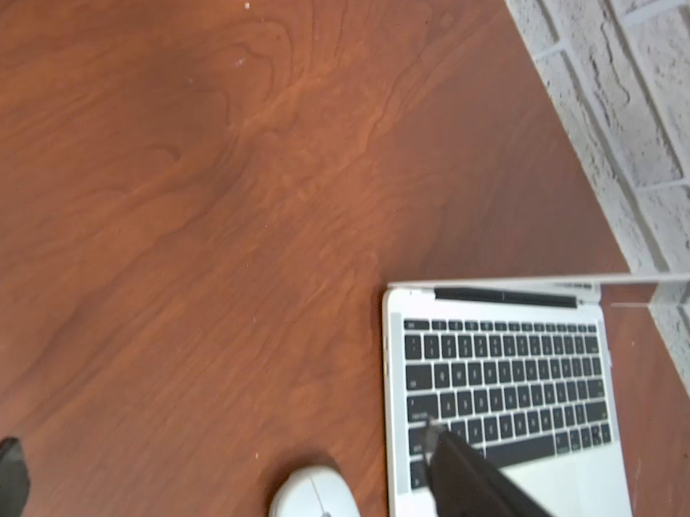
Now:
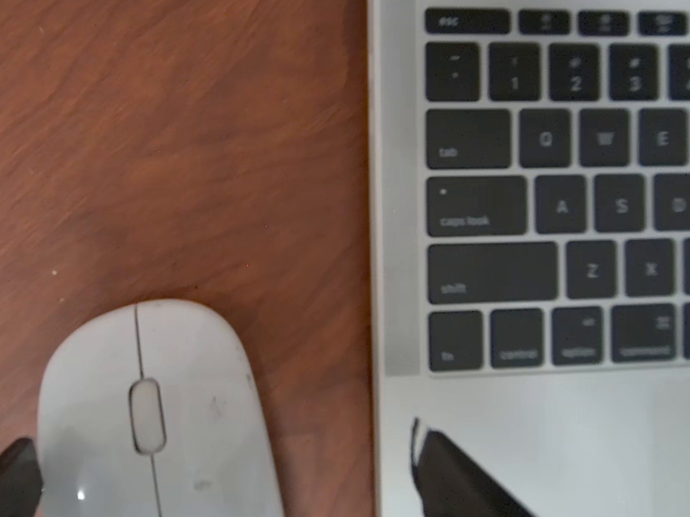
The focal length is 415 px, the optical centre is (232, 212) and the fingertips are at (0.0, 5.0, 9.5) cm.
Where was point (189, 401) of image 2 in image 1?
out of view
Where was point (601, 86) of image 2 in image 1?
[456, 352]
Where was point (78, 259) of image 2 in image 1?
[267, 447]
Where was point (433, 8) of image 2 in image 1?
[406, 319]
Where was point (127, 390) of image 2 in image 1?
out of view
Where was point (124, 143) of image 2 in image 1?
[288, 379]
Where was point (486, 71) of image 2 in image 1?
[422, 346]
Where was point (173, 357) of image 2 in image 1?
[332, 499]
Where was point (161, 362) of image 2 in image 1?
[328, 503]
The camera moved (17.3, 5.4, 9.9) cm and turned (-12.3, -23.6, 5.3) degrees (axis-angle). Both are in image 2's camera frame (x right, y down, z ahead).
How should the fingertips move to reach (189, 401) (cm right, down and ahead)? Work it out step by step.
Same point in image 1: out of view, so can't triangulate
Depth by eye ≈ 10.7 cm
Right of the camera ≈ -1.1 cm
Down from the camera ≈ 4.5 cm
Offset = (right, down, depth) − fingertips = (-1.1, 4.5, 10.7) − (0.0, 5.0, 9.5) = (-1.1, -0.5, 1.2) cm
Between the fingers? maybe
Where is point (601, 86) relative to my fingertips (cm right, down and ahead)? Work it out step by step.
Same point in image 1: (456, 352)
Lens distortion: small, but non-square pixels can throw off triangulation
Depth by eye ≈ 12.8 cm
Right of the camera ≈ 11.4 cm
Down from the camera ≈ -3.7 cm
Offset = (right, down, depth) − fingertips = (11.4, -3.7, 12.8) − (0.0, 5.0, 9.5) = (11.4, -8.7, 3.3) cm
Between the fingers? no
